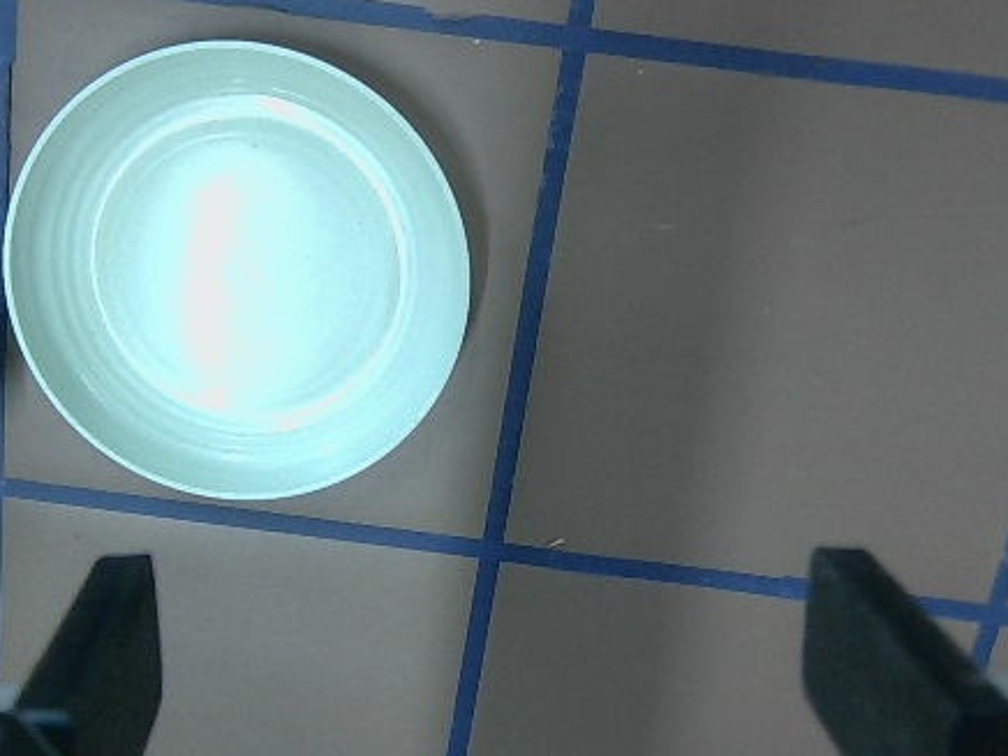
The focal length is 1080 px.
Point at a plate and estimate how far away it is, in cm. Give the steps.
Position in the image: (239, 269)
Edge pixels: (3, 270), (470, 270)
Span in pixels = 470 - 3 = 467 px
Actual span ≈ 19.7 cm
Depth = focal length · actual span / span in pixels = 1080 · 19.7 / 467 = 45.6 cm
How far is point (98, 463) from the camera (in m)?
0.508
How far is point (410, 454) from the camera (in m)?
0.499
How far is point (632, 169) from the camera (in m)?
0.459
